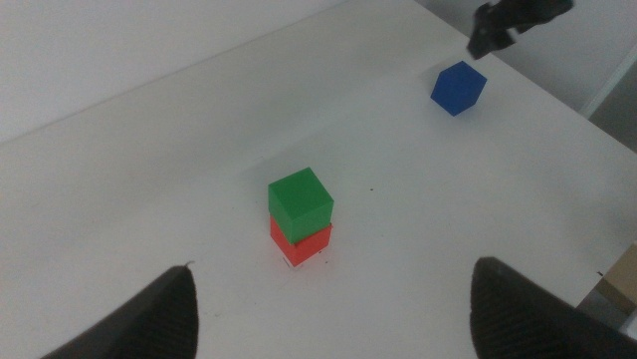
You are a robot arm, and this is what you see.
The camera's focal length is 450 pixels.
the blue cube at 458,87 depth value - 650 mm
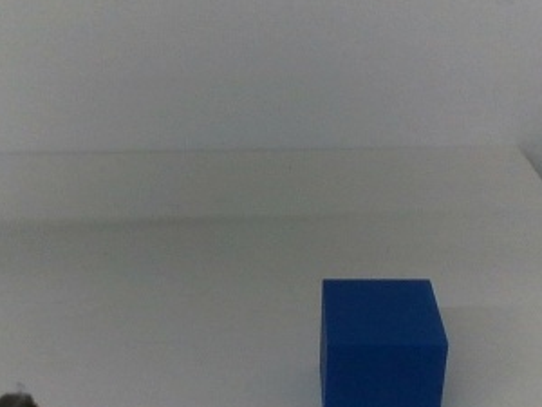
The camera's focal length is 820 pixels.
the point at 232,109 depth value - 641 mm
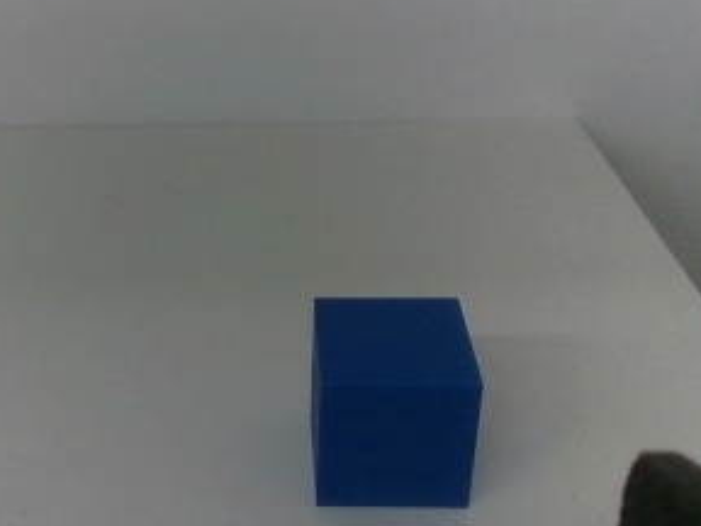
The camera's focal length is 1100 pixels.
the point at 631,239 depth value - 544 mm
